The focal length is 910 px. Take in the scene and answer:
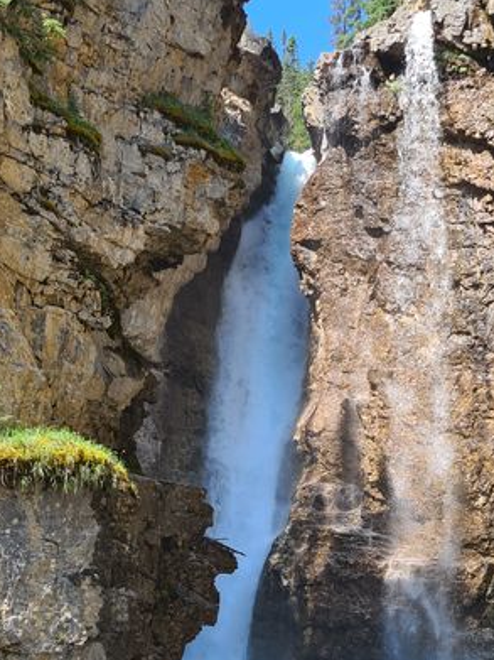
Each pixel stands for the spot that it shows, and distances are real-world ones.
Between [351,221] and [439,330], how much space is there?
399cm

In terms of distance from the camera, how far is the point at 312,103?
33877 millimetres

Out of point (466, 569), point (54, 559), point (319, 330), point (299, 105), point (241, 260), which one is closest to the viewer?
point (54, 559)

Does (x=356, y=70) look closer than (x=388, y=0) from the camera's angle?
Yes

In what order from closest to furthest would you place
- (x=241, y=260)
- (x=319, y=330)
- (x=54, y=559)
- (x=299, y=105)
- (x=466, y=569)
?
1. (x=54, y=559)
2. (x=466, y=569)
3. (x=319, y=330)
4. (x=241, y=260)
5. (x=299, y=105)

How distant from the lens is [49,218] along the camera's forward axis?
378 inches

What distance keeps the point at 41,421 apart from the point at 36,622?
1961 millimetres

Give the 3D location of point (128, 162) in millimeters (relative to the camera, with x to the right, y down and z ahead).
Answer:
(-1332, -1910, 10857)

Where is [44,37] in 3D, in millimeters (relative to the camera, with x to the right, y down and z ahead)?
(-2085, -3041, 10063)

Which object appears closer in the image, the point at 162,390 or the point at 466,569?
the point at 466,569

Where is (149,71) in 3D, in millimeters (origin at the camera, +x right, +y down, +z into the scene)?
(-1156, -3125, 11505)

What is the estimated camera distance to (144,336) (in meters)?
11.1

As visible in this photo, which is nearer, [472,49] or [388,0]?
[472,49]

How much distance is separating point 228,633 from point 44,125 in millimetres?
16358

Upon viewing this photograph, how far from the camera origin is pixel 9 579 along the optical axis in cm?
789

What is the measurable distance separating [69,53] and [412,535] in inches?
559

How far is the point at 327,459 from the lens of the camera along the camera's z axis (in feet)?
73.1

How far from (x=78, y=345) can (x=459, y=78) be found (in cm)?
1618

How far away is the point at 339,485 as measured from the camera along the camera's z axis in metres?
21.9

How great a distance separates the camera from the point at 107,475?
8549mm

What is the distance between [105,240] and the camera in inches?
402

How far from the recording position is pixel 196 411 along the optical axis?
1056 inches

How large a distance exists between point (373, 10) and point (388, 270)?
12397mm
